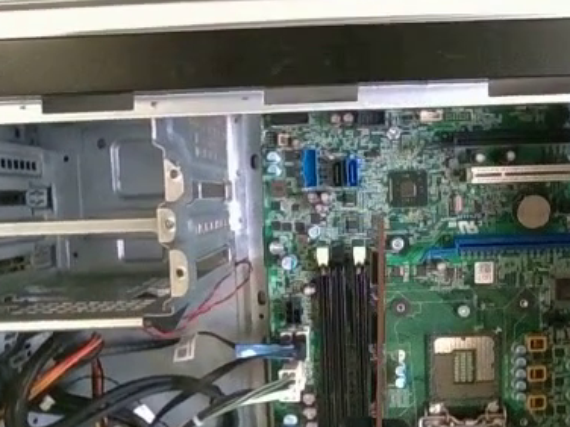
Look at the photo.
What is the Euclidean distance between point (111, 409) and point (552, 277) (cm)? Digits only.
26.6

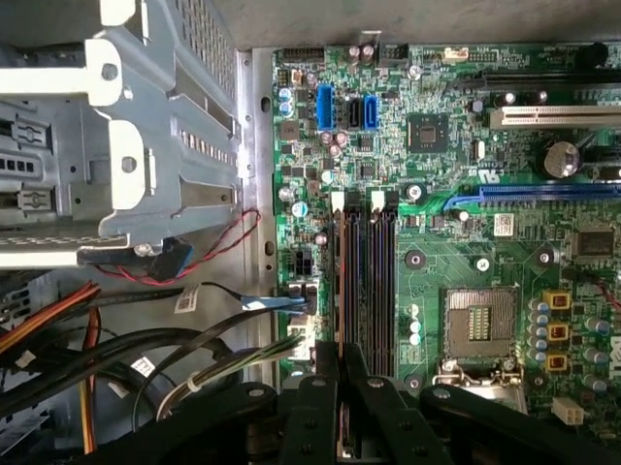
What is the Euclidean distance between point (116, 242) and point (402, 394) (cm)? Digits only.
8.7

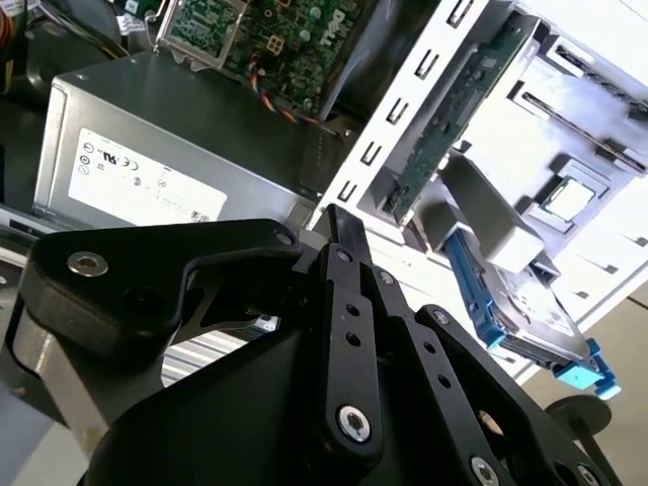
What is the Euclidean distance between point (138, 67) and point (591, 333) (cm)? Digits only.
185.2

